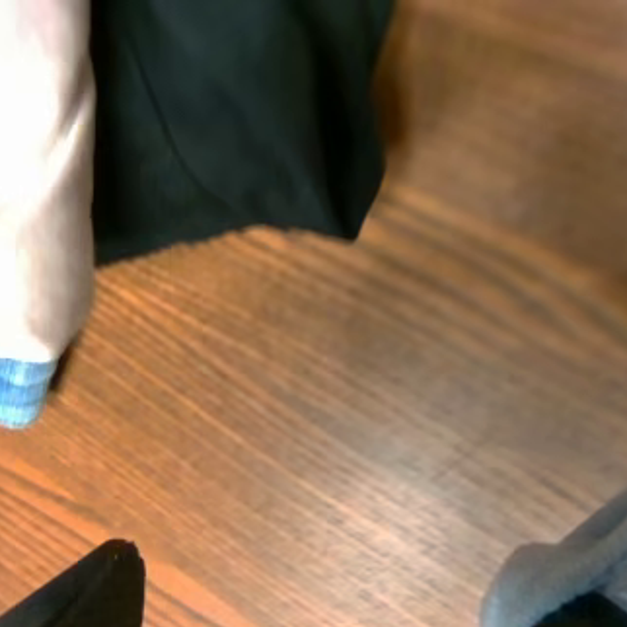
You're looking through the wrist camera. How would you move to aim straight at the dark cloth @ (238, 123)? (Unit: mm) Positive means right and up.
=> [-16, +58]
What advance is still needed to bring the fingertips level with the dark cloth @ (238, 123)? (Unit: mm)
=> 55
